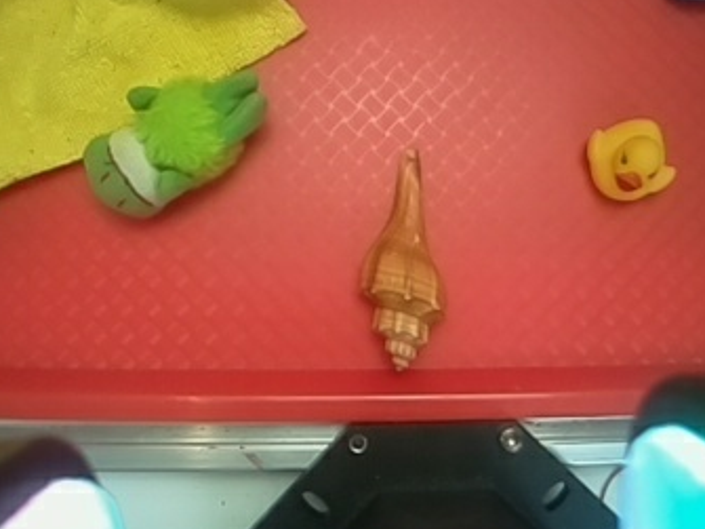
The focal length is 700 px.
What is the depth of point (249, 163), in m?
0.284
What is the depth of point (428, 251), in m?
0.271
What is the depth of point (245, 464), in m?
0.276
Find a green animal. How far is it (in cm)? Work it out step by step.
Location: (188, 133)
Endpoints: (91, 182), (257, 85)
Span in pixels = √((257 − 91)² + (182 − 85)²) = 192 px
Physical span ≈ 7.1 cm
Distance = focal length × physical span ÷ span in pixels = 700 × 7.1 ÷ 192 = 25.9 cm
